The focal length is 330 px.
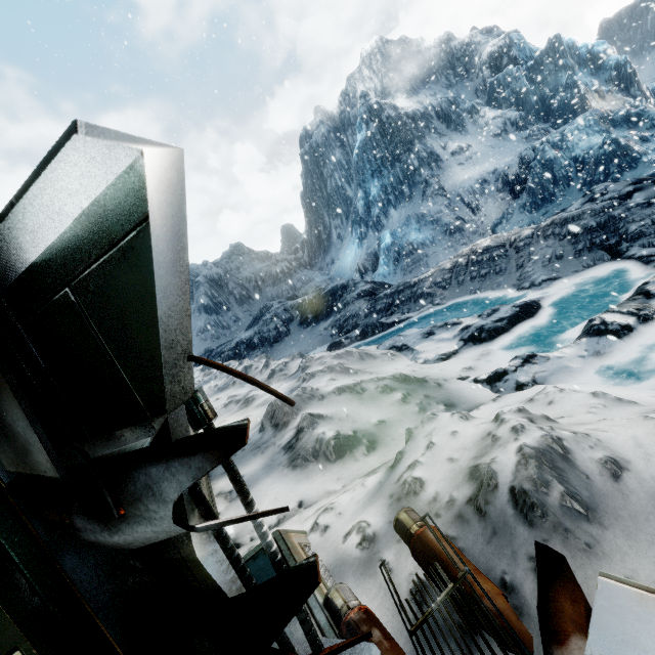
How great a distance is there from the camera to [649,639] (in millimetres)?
1616

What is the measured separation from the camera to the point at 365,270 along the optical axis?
107 ft

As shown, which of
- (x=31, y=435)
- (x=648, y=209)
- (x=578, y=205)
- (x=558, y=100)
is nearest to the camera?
(x=31, y=435)

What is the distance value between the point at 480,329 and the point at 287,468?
6.26 metres

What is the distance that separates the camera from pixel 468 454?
3.30 meters

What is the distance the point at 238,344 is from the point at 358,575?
20.9 metres

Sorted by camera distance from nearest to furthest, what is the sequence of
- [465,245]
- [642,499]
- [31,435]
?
[31,435] < [642,499] < [465,245]

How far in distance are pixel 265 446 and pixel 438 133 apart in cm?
4069

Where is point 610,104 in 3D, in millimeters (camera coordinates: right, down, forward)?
(27164, -21368, 31438)

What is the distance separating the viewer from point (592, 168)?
65.8 feet

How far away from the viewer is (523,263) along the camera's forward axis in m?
12.3

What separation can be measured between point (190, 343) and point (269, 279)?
1479 inches

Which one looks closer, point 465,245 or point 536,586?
point 536,586

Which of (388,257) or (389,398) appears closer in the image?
(389,398)

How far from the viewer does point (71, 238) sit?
0.94m

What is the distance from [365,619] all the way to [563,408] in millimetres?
3522

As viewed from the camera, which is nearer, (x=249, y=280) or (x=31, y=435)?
(x=31, y=435)

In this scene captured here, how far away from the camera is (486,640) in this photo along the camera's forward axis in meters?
1.88

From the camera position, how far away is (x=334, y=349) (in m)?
15.2

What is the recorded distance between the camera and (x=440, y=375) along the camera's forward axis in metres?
7.33

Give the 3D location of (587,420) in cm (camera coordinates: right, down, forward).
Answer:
(291, 104, 366)

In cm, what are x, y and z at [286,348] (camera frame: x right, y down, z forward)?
(-245, 124, 1938)

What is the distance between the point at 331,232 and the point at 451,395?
43741 mm
